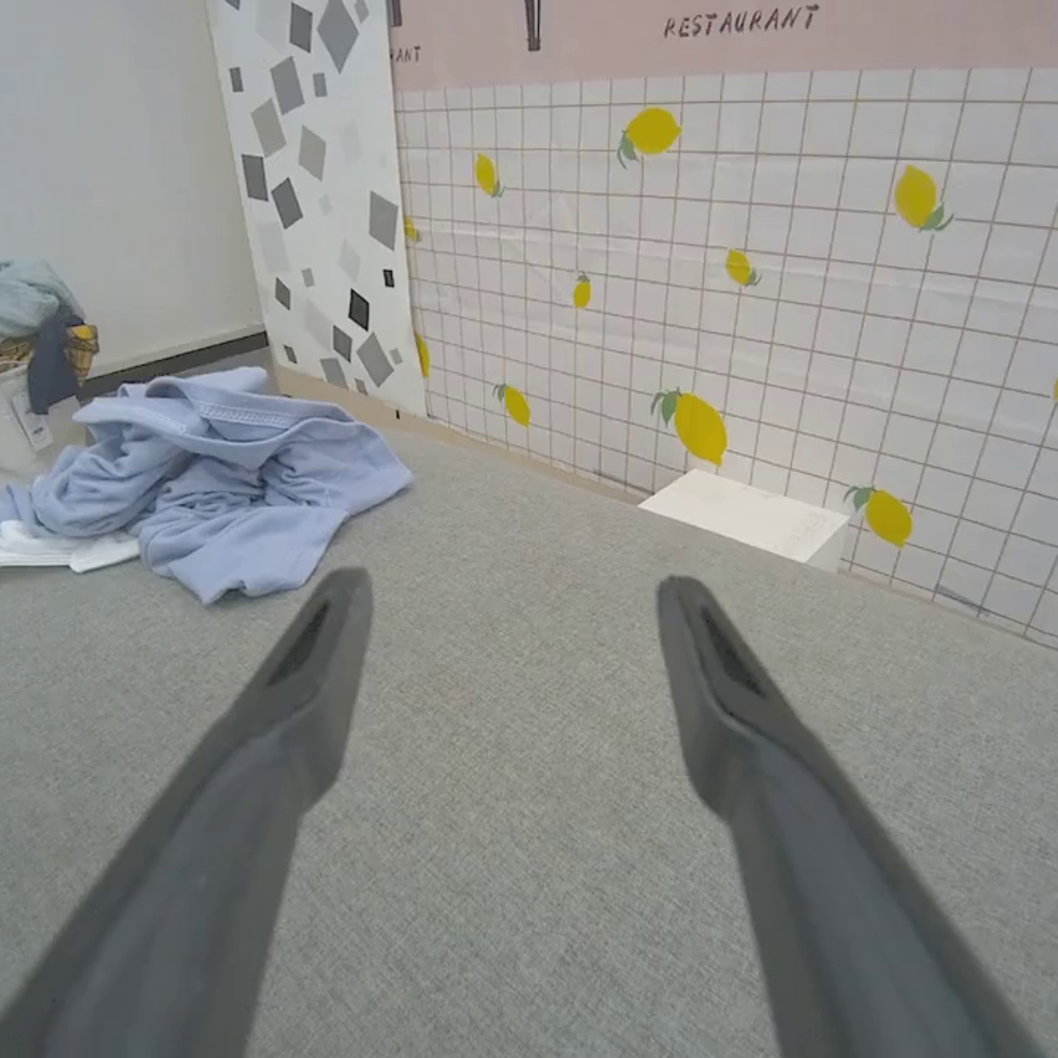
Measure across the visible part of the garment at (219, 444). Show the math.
Real size: about 13.6 cm
Edges: (170, 577), (248, 367)
Size in the image = sqrt((248 - 170)^2 + (577 - 367)^2) = 224 px
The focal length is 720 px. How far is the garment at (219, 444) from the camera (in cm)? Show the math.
Distance = focal length * real size / size in the image = 720 * 13.6 / 224 = 43.7 cm
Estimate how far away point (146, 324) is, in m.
1.889
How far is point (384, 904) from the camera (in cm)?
24.4
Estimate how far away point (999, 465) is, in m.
0.755
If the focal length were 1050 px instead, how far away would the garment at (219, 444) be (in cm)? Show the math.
Distance = focal length * real size / size in the image = 1050 * 13.6 / 224 = 63.8 cm
